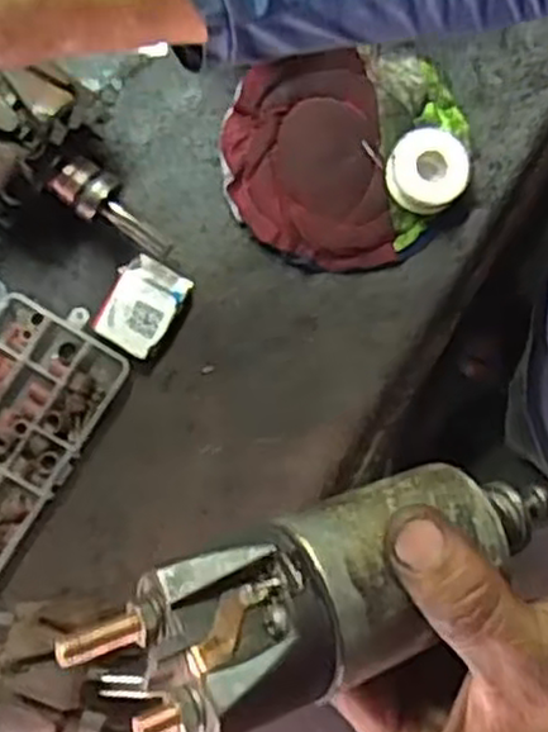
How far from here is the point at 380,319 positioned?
2.043ft

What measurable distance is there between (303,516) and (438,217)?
0.387 m

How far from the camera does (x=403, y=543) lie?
259 mm

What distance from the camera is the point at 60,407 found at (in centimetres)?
62.3

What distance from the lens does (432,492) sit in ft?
0.950

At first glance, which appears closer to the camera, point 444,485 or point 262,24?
point 444,485

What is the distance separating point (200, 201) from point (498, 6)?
306mm

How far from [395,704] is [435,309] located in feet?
1.190

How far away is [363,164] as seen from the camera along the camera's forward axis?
2.036 feet

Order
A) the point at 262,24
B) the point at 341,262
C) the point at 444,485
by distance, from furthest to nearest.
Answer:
the point at 341,262
the point at 262,24
the point at 444,485

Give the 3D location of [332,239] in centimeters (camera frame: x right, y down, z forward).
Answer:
(4.1, -8.9, 62.4)

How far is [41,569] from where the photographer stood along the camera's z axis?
622mm

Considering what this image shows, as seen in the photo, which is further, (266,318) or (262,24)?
(266,318)

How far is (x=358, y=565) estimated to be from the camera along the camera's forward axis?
0.862 ft

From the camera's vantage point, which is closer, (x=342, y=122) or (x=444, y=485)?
(x=444, y=485)

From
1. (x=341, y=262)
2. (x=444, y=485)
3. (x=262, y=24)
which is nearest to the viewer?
(x=444, y=485)

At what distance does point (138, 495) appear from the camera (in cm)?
62.9

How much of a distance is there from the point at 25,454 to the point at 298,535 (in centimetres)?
39.2

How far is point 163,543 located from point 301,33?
1.277ft

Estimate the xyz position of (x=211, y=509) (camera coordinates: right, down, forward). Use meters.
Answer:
(-0.042, 0.099, 0.635)

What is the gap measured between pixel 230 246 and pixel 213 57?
0.930ft

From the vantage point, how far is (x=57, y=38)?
12.42 inches

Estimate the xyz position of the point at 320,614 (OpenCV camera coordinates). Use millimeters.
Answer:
(13, 69, 253)
